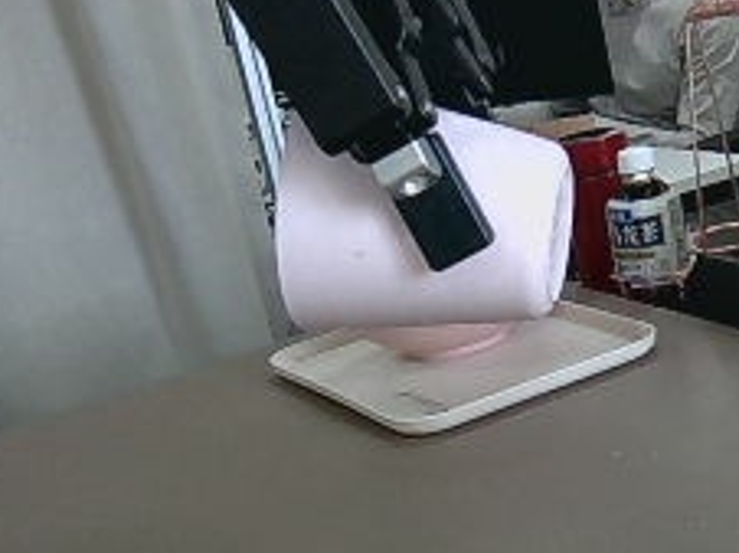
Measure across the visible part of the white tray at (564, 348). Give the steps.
Actual size ~ 25.8 cm
Edge pixels: (316, 390), (650, 347)
Apparent size = sqrt((650 - 316)**2 + (390 - 347)**2) = 337 px
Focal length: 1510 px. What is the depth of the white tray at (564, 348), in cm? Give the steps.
Depth = focal length * actual size / apparent size = 1510 * 25.8 / 337 = 115.6 cm
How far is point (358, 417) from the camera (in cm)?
111.2
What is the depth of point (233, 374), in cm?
130.4
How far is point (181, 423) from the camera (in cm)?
118.6
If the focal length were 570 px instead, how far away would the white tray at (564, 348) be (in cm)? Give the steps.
Depth = focal length * actual size / apparent size = 570 * 25.8 / 337 = 43.6 cm
